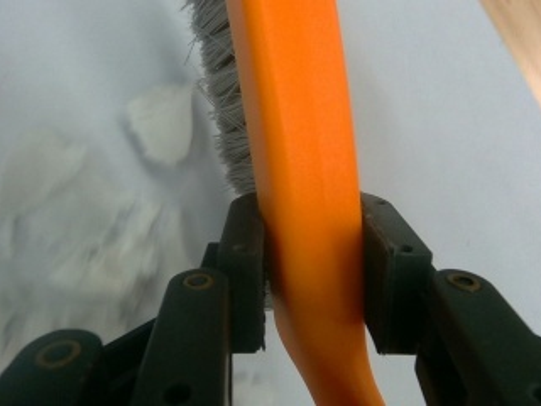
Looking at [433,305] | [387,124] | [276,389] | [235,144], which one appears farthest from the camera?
[387,124]

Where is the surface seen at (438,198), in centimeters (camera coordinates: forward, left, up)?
(20.4, -9.4, 0.2)

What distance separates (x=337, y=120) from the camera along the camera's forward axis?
0.267ft

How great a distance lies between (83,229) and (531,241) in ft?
0.800

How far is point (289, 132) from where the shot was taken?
80 millimetres

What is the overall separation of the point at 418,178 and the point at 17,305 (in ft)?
0.652

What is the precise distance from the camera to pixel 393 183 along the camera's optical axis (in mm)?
197

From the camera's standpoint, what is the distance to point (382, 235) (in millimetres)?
80

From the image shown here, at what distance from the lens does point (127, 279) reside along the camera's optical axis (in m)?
0.154

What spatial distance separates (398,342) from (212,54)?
9.2 cm

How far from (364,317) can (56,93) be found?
158mm

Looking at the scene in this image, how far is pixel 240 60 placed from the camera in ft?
0.276

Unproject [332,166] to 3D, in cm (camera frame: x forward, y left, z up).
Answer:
(8.2, -1.4, 0.8)

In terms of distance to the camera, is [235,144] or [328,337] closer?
[328,337]

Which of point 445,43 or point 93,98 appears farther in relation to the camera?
point 445,43

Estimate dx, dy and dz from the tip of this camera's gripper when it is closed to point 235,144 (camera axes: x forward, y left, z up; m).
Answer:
(0.010, 0.022, 0.028)

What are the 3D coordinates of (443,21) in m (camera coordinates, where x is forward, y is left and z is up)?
(0.221, -0.105, 0.111)

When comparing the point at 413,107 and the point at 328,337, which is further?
the point at 413,107

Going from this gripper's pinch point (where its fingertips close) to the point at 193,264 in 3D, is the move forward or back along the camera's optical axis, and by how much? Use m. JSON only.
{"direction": "forward", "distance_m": 0.052}

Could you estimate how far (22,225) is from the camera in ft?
0.481

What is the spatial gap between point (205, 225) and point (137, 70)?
0.260 feet

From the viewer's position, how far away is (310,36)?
7.8 centimetres

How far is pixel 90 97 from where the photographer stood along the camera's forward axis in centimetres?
16.5

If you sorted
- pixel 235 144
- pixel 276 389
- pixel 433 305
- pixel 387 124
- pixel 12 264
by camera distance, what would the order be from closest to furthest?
pixel 433 305 → pixel 235 144 → pixel 12 264 → pixel 276 389 → pixel 387 124

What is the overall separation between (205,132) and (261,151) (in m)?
0.097

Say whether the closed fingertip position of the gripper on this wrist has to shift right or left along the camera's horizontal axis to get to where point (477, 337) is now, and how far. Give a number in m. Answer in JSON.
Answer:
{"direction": "right", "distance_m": 0.022}

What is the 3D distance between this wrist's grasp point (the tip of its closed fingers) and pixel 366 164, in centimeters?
9.6
